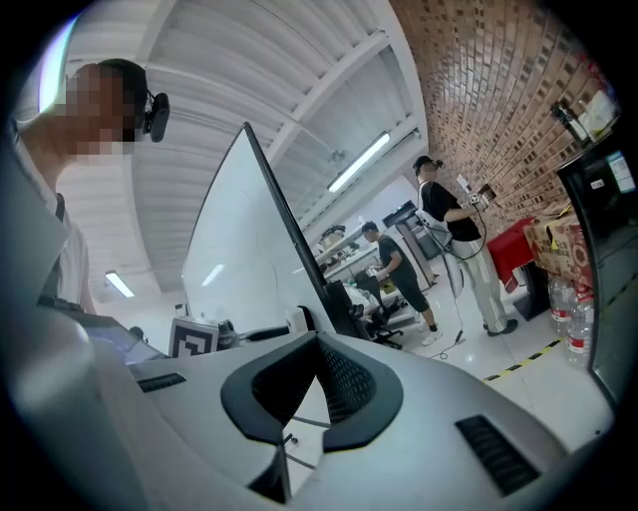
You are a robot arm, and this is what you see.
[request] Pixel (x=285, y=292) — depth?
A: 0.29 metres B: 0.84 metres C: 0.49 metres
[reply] A
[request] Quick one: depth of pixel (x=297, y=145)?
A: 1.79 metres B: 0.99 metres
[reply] A
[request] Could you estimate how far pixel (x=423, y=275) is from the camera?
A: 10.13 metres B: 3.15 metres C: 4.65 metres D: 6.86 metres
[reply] B
